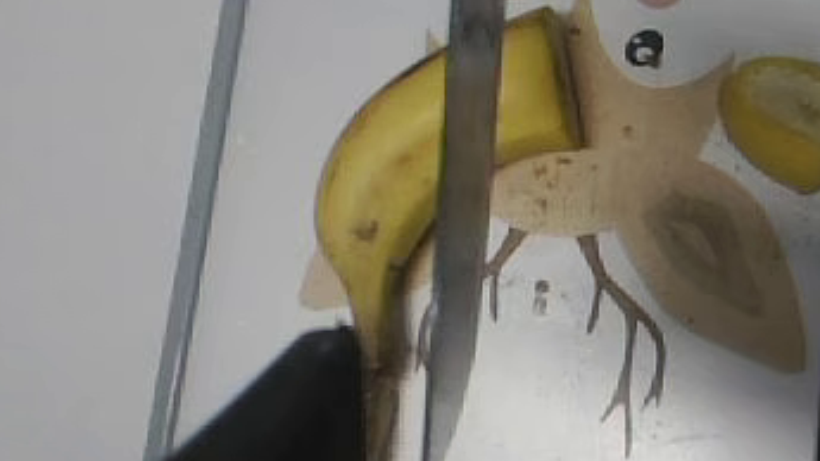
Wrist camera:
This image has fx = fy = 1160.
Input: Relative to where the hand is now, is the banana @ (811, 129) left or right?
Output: Right
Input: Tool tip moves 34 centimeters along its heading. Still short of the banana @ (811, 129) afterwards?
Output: No
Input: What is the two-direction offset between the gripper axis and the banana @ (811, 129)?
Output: Right 5.8 centimeters, then down 3.6 centimeters
